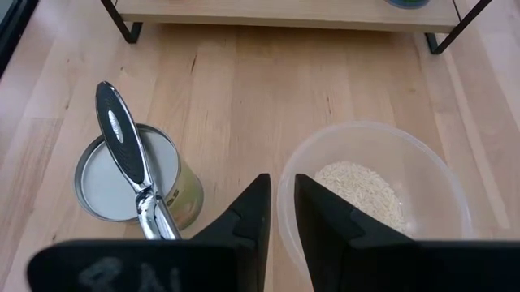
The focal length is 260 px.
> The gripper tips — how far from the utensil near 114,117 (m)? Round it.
About 0.13m.
